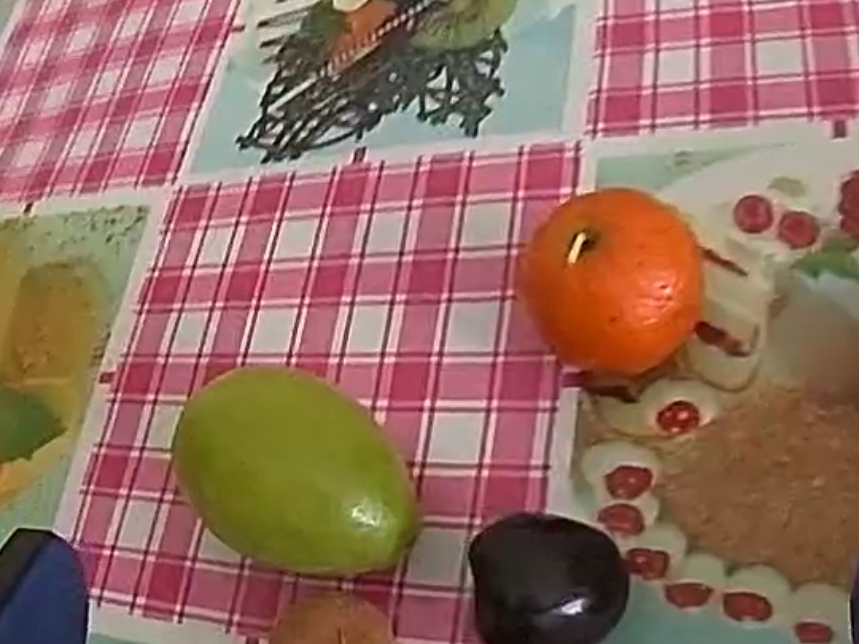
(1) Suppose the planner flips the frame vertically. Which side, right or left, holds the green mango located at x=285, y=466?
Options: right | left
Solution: left
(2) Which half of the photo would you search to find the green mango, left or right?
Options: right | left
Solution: left
